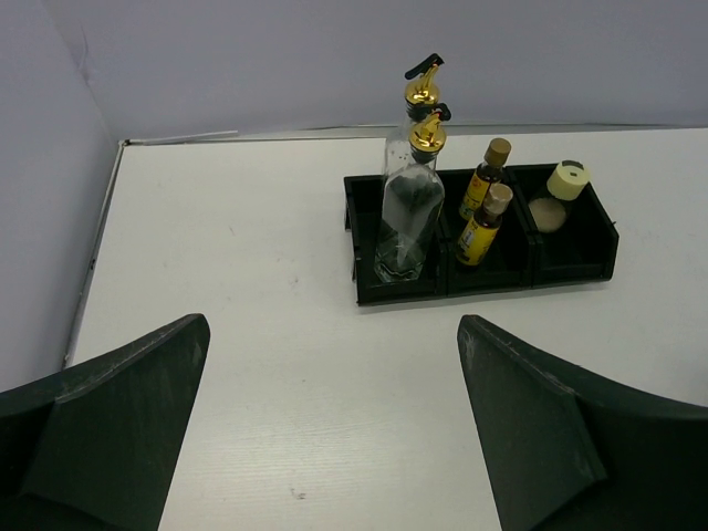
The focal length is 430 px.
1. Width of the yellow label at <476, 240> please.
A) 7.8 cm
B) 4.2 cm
B) 4.2 cm
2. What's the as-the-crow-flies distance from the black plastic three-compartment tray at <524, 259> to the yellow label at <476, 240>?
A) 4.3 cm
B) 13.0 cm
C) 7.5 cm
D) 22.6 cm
C) 7.5 cm
